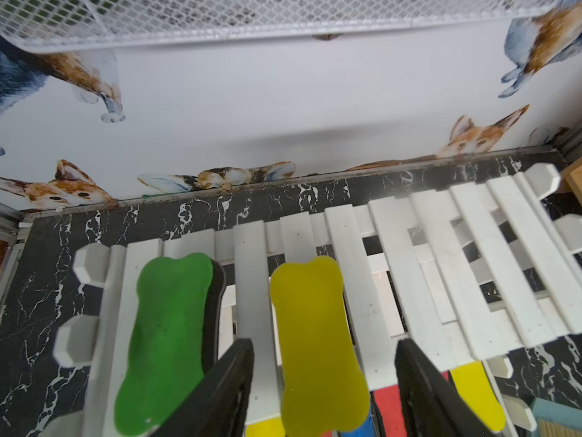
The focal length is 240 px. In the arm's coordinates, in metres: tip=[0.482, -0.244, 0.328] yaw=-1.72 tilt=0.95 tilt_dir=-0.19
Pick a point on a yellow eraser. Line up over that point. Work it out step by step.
Yellow eraser: pixel (317, 322)
Where the gripper would land: (325, 351)
Offset right in the image ~ -0.004 m
Offset up in the image ~ 0.011 m
Image right, in the arm's axes = (cos(yaw), sin(yaw)) = (cos(-1.72), sin(-1.72)) = (-0.149, -0.989)
Image up, in the arm's axes = (-sin(yaw), cos(yaw)) = (0.989, -0.149)
Move = offset right * image right + offset up * image up = -0.004 * (-0.149, -0.989) + 0.011 * (0.989, -0.149) = (0.011, 0.002) m
Target = tip + move = (0.482, -0.244) + (0.011, 0.002) = (0.493, -0.242) m
Distance to move = sqrt(0.011**2 + 0.002**2) = 0.011 m
Lined up to begin with (within 0.02 m)? 0.011 < 0.02, so yes
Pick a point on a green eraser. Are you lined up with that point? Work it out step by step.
Green eraser: pixel (165, 340)
Where the gripper would land: (325, 351)
Offset right in the image ~ -0.072 m
Offset up in the image ~ 0.004 m
Image right, in the arm's axes = (cos(yaw), sin(yaw)) = (cos(-1.72), sin(-1.72)) = (-0.149, -0.989)
Image up, in the arm's axes = (-sin(yaw), cos(yaw)) = (0.989, -0.149)
Move = offset right * image right + offset up * image up = -0.072 * (-0.149, -0.989) + 0.004 * (0.989, -0.149) = (0.015, 0.071) m
Target = tip + move = (0.482, -0.244) + (0.015, 0.071) = (0.497, -0.173) m
Distance to move = sqrt(0.015**2 + 0.071**2) = 0.073 m
Lined up (within 0.02 m)? 0.073 >= 0.02, so no
